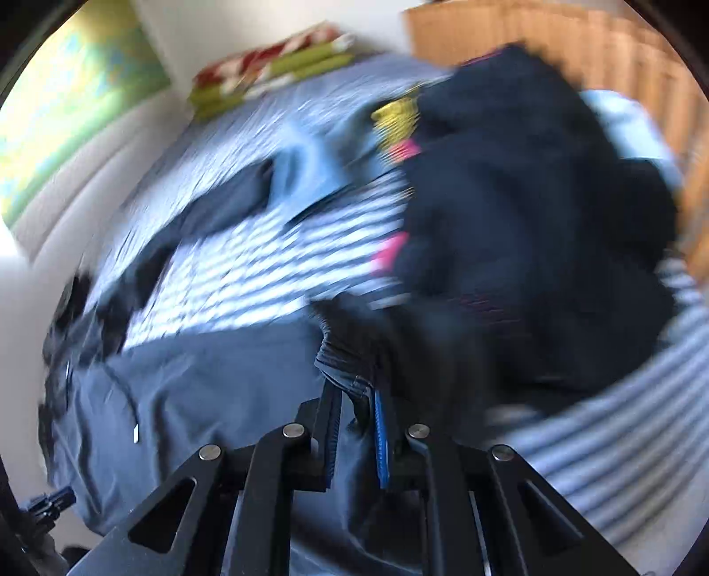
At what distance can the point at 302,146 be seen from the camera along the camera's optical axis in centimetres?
31.9

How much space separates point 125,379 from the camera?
0.295 m

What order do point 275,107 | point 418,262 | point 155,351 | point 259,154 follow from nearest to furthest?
point 418,262
point 155,351
point 259,154
point 275,107

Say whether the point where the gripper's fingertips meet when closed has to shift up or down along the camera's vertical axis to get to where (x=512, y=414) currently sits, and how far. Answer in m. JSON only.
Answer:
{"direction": "down", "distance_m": 0.033}

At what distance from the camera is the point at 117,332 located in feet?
1.116

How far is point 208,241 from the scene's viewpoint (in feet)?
1.180

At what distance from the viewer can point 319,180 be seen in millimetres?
284

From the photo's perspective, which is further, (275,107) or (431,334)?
(275,107)

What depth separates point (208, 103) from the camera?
35.43 inches

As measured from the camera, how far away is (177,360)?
271 mm

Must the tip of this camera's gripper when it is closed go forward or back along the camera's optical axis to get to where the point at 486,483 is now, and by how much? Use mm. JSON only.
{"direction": "back", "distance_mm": 74}

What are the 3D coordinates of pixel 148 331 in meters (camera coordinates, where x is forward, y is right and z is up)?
(0.325, -0.303, -0.041)

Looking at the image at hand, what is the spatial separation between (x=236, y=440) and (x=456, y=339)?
0.180 m

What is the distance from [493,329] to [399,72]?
883 mm

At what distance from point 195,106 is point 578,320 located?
4.963 feet

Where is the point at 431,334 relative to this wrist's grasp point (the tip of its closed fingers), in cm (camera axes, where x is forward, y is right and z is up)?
(2.2, 4.4, 1.9)

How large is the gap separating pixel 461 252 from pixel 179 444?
0.318 m

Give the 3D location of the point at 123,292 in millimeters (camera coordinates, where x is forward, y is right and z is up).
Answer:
(349, -389, 20)

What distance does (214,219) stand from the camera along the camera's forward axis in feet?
1.174

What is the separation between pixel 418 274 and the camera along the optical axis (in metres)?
0.193

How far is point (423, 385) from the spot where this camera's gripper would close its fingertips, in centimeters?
3.9

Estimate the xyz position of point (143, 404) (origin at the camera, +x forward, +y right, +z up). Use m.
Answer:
(0.260, -0.268, -0.129)

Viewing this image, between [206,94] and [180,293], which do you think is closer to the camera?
[180,293]

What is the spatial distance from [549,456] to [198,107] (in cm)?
155.2

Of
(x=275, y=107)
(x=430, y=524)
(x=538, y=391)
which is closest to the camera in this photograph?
(x=430, y=524)

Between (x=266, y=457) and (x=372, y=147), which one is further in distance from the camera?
(x=372, y=147)
